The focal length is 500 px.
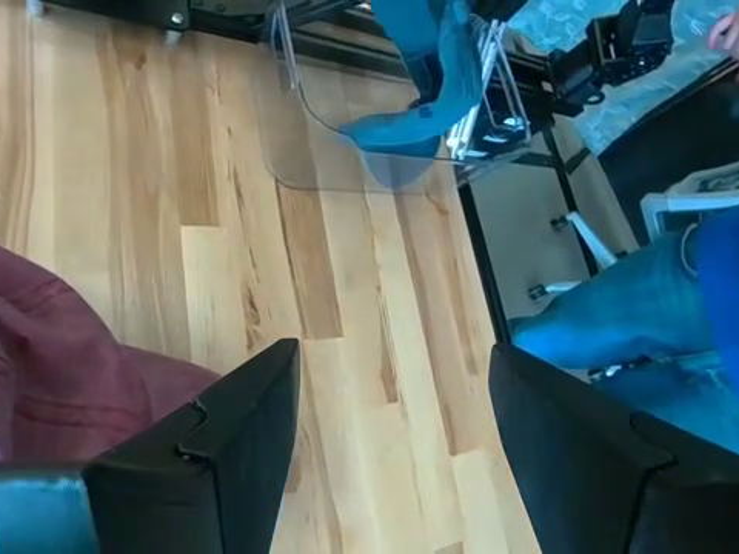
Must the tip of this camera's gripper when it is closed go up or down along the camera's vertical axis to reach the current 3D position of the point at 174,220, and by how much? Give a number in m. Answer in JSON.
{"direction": "up", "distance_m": 0.065}

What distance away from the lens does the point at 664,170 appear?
2.120 m

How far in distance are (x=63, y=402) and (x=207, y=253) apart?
17.6 centimetres

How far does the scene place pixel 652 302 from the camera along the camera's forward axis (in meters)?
0.780

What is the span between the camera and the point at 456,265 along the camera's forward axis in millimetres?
543

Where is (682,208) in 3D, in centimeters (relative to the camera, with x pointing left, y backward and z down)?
(-95.8, -153.1, -21.0)

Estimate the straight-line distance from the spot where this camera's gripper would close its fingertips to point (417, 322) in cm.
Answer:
38.3

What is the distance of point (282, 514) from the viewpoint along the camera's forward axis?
0.367m

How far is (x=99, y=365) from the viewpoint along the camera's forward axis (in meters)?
0.264

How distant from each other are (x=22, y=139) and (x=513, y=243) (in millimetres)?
1797

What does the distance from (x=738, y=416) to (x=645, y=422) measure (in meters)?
0.795

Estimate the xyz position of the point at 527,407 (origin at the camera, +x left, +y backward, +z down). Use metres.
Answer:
(-0.028, -0.089, 0.023)

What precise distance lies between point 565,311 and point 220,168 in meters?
0.749

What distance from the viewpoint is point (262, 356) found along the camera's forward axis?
9.4 centimetres

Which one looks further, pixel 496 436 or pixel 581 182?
pixel 581 182

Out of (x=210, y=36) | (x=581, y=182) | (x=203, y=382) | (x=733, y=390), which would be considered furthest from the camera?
(x=581, y=182)

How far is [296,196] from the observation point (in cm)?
46.7

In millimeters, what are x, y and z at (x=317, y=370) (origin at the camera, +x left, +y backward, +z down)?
(44, -420, 78)

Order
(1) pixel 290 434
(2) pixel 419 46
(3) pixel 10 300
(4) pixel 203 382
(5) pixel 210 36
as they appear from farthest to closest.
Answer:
(5) pixel 210 36 > (2) pixel 419 46 > (4) pixel 203 382 > (3) pixel 10 300 > (1) pixel 290 434

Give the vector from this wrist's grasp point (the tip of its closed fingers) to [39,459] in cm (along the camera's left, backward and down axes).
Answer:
(16.9, -12.8, 6.9)

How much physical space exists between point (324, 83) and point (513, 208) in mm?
1632

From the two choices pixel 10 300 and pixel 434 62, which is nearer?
pixel 10 300

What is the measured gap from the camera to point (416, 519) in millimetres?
421

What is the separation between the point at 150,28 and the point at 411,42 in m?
0.239

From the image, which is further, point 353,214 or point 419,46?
point 353,214

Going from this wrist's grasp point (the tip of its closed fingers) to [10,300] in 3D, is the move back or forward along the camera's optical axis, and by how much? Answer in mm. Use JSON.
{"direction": "forward", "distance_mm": 154}

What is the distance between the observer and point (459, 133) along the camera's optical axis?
593 millimetres
